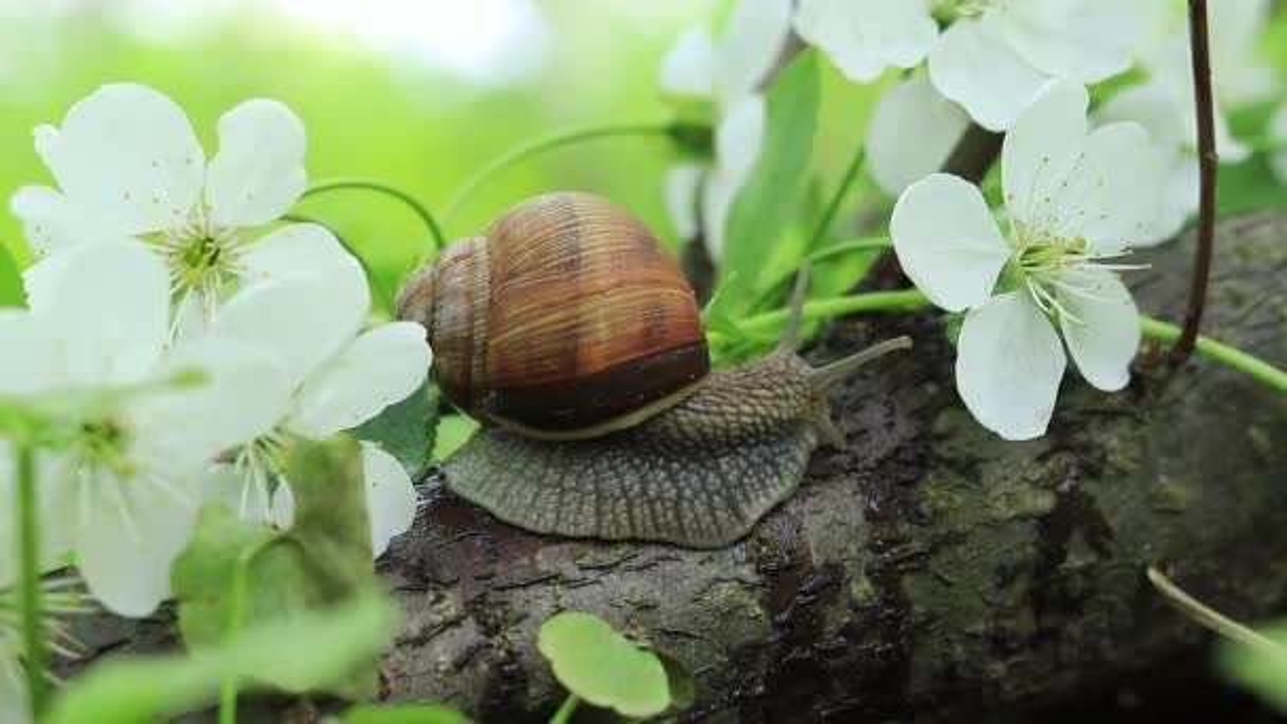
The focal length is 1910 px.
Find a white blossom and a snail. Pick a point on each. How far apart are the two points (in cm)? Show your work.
White blossom: pixel (1038, 259), depth: about 17.3 cm
Snail: pixel (608, 384), depth: about 17.4 cm
Offset across the image: about 4.1 cm
Depth offset = 17.4 - 17.3 = 0.1 cm
Total distance = sqrt(offset across the image^2 + depth offset^2) = sqrt(4.1^2 + 0.1^2) = 4.1 cm
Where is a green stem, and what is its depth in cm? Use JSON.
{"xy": [30, 578], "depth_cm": 13.2}
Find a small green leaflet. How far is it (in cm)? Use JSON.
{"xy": [773, 178], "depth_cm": 19.4}
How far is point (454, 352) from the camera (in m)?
0.177
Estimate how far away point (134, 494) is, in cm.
14.5
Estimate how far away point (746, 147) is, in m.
0.200
